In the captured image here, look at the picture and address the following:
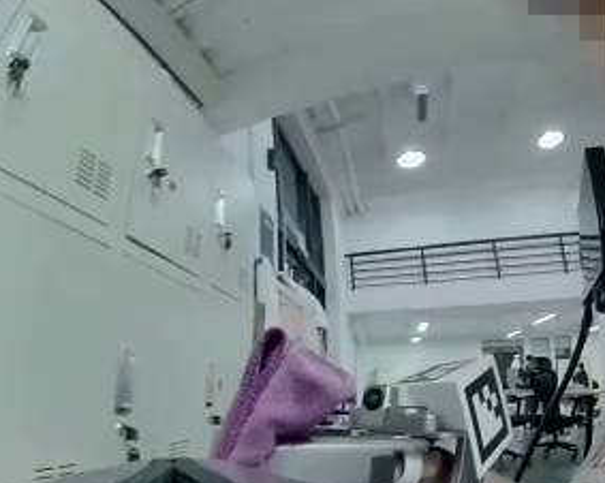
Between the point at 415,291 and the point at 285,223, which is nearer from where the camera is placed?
the point at 285,223

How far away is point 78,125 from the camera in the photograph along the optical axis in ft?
1.327

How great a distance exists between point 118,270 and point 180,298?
0.596ft

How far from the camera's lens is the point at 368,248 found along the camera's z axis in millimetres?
7350

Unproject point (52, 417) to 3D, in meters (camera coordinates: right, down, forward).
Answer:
(-0.284, 0.210, 0.264)

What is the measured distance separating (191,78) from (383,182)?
5.886 metres

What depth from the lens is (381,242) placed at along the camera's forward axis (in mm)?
7355

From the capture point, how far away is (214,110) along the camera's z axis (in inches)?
75.42

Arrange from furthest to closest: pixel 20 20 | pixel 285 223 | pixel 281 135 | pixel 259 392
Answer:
pixel 281 135 > pixel 285 223 > pixel 20 20 > pixel 259 392

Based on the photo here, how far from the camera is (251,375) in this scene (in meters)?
0.148

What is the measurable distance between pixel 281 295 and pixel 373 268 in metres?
5.667

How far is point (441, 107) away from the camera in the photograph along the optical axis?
5.509 meters

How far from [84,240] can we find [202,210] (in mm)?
384

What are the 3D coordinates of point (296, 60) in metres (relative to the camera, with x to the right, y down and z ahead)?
(0.017, -1.024, 1.843)

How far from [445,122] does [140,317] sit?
6.374 meters

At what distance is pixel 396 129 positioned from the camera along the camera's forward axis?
233.57 inches

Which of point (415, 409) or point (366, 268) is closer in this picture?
point (415, 409)

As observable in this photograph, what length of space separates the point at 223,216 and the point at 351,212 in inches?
276.31

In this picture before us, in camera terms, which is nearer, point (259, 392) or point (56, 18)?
point (259, 392)

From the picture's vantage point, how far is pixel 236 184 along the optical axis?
1008mm

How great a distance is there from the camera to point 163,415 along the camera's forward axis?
1.589 ft

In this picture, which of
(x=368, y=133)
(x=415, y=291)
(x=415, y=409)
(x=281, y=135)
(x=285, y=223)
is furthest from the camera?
(x=415, y=291)

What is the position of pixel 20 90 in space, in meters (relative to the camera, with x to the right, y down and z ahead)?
(-0.341, -0.224, 0.307)
